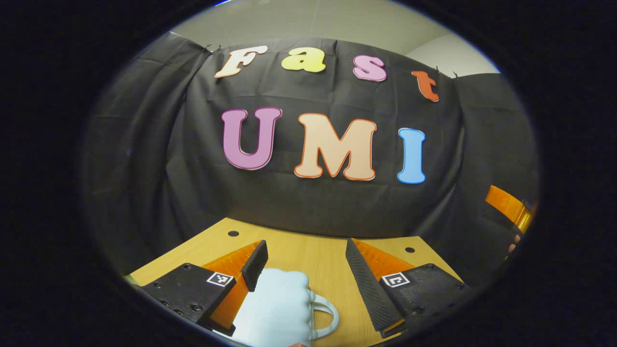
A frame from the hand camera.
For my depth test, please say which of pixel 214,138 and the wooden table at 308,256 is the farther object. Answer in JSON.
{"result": "pixel 214,138"}
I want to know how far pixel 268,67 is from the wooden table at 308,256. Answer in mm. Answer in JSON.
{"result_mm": 956}
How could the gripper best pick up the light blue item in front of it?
Grasp it by its looped handle.
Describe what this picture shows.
A fisheye view shows a black and orange gripper over a pale blue object with a handle on a wooden table, with colourful letters spelling "Fast UMI" on a black curtain behind.
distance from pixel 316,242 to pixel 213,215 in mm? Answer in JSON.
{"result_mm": 585}
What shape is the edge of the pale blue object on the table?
Its edge is scalloped, with rounded bumps like a cloud.
